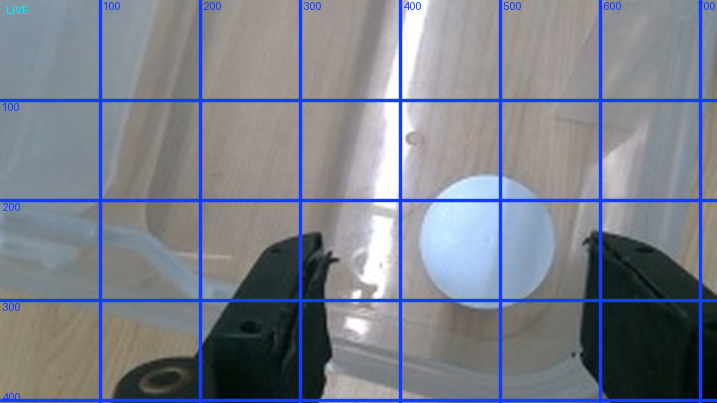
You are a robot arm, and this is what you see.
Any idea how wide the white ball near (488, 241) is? Around 5.2 centimetres across.
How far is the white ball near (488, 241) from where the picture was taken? Around 22.3 centimetres.
